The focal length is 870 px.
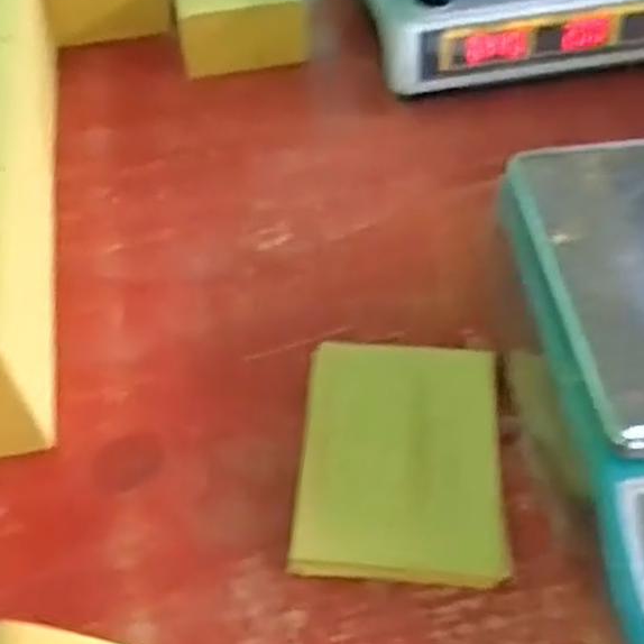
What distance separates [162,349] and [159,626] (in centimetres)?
20.2

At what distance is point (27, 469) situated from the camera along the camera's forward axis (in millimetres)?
543

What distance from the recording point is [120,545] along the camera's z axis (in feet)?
1.671

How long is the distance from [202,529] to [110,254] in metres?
0.246

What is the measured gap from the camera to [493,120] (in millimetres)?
767

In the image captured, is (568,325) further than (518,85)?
No

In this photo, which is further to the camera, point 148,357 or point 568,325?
point 148,357

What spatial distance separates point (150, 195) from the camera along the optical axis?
711 mm

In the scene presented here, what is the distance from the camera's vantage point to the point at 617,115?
0.764 m

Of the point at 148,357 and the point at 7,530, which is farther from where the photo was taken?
the point at 148,357

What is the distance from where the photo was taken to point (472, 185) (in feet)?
2.310

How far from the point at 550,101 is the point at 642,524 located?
1.500 feet

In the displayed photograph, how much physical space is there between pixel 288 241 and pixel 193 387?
14.8 cm

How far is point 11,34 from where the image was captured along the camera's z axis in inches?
28.11

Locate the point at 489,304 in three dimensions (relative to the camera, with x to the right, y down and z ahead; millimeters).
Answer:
(118, -12, 618)

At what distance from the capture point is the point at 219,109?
2.624 feet

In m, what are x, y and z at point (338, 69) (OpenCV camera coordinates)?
(0.016, -0.246, 0.850)

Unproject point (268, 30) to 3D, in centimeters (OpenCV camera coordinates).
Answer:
(-4.9, -26.5, 79.5)

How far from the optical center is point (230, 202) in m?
0.706

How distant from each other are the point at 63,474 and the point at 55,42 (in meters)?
0.473

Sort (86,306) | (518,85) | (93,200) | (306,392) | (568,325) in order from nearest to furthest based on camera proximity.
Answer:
(568,325)
(306,392)
(86,306)
(93,200)
(518,85)

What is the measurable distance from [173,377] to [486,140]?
1.125ft

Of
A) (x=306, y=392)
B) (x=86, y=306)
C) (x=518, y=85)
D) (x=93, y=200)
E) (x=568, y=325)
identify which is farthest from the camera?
(x=518, y=85)
